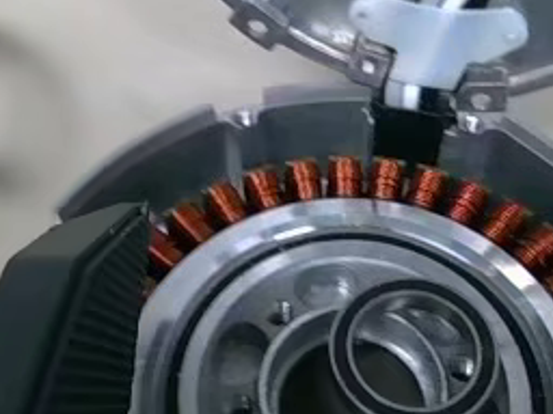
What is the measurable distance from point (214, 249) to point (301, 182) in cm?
1.7

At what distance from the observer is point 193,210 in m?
0.124

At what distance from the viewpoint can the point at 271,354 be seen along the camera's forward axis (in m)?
0.106

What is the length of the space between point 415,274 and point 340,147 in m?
0.026

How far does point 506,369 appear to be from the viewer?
0.105 meters

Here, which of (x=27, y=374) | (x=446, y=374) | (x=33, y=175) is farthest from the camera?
(x=33, y=175)

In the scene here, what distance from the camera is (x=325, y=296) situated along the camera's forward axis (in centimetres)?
11.2

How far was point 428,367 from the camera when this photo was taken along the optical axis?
10.7 centimetres

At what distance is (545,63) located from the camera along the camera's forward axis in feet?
0.387

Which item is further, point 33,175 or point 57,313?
point 33,175

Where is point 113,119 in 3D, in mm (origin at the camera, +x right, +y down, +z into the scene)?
(-31, -17, 161)

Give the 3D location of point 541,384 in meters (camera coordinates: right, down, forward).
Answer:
(0.032, 0.021, 0.105)

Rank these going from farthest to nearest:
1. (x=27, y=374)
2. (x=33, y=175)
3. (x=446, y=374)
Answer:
(x=33, y=175), (x=446, y=374), (x=27, y=374)

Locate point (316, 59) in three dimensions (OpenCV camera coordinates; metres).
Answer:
(0.006, -0.022, 0.125)

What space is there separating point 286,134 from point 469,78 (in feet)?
0.092

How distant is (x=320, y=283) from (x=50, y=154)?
67mm

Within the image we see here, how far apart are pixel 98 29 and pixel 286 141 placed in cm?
6.6

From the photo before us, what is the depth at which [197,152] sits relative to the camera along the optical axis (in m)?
0.125

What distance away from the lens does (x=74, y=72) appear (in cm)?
16.8

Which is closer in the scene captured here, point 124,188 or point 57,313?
point 57,313

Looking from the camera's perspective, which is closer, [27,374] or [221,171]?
[27,374]

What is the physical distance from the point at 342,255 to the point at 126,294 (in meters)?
0.034

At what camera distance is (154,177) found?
122mm
